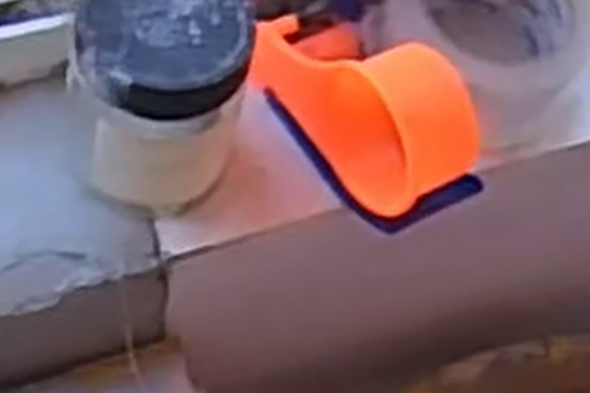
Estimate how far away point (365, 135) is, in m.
0.688
